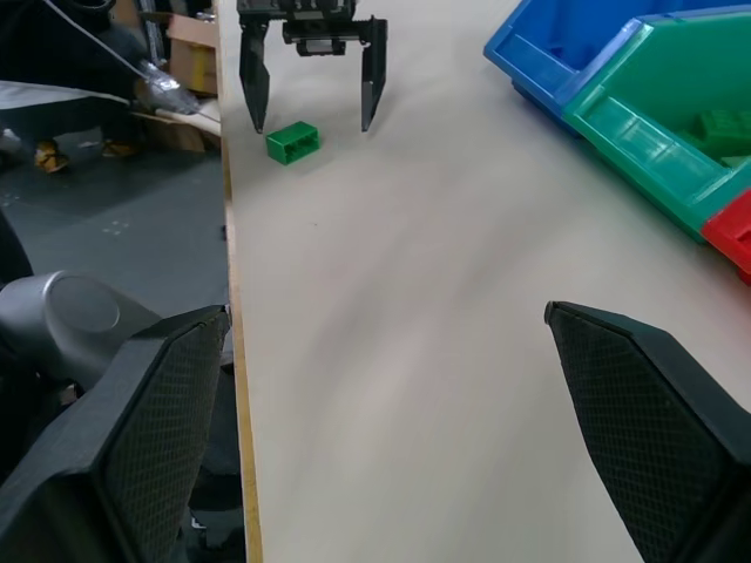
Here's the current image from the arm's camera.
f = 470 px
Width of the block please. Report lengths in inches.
Roughly 0.9 in
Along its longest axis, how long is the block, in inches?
Roughly 1.4 in
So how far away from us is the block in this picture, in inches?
Roughly 11.7 in
